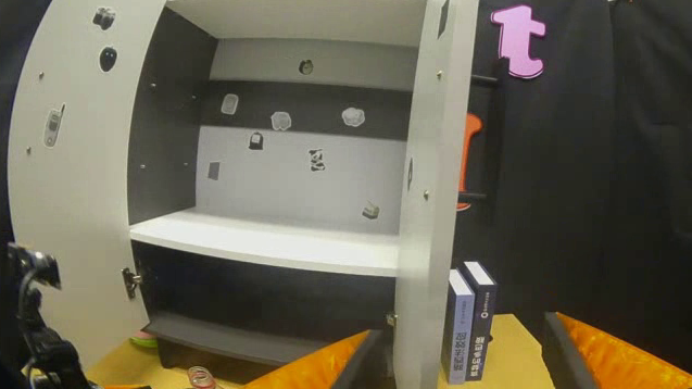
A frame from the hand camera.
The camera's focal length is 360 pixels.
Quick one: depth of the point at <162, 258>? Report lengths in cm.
Roughly 66.8 centimetres.

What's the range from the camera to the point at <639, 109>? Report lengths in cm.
Around 75.8 centimetres.

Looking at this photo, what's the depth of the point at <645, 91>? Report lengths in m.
Looks like 0.726 metres.

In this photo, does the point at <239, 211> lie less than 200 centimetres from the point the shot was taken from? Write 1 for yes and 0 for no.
1

